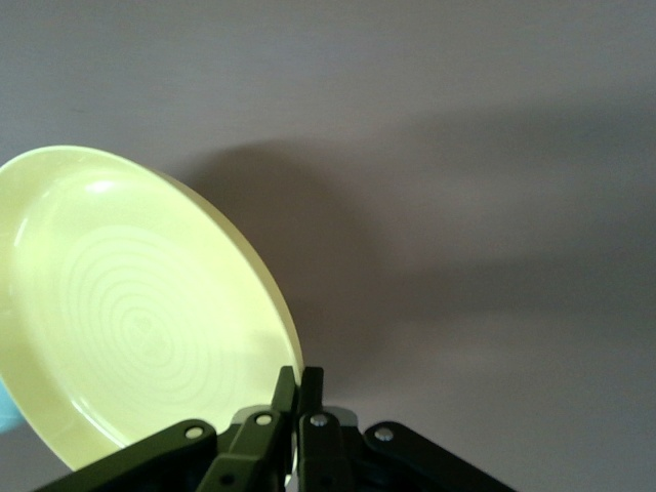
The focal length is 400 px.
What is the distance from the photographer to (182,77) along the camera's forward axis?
225mm

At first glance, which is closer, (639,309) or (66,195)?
(66,195)

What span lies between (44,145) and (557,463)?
0.41m

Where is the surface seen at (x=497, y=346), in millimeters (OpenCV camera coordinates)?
(106, 63, 251)

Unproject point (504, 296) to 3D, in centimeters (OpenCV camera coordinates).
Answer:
(10.5, 3.0, 23.8)

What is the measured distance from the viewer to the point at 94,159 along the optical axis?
0.17m

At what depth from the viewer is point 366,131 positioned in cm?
21.7

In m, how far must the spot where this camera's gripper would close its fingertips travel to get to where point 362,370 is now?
0.12

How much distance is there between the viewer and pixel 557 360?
249mm

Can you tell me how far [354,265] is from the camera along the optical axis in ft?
0.81

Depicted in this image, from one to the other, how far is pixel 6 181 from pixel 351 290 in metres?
0.18

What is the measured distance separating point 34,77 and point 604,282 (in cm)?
36.0

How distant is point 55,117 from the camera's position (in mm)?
246

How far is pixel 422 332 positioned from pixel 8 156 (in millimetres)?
296

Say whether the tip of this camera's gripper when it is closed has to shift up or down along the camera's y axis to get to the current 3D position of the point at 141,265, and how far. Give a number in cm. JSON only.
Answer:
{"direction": "up", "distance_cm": 5.1}

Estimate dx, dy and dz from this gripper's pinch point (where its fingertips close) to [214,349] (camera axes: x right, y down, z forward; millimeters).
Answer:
(-46, -10, 29)

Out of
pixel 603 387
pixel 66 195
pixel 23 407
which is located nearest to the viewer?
pixel 66 195

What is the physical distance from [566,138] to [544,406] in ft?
0.57

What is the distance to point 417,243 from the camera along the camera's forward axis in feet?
0.77

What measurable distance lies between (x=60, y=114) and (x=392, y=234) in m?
0.22

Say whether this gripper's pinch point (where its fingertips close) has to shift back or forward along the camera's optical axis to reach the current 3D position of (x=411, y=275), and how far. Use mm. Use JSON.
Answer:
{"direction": "forward", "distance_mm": 79}

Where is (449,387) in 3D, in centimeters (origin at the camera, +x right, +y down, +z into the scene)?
(8.1, 9.5, 26.8)

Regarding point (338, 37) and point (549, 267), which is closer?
point (338, 37)

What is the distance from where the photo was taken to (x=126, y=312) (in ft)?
0.67

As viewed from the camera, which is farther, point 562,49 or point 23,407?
point 23,407

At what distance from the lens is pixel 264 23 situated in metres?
0.21

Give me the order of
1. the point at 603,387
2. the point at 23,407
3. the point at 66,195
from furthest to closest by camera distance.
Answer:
the point at 603,387 → the point at 23,407 → the point at 66,195
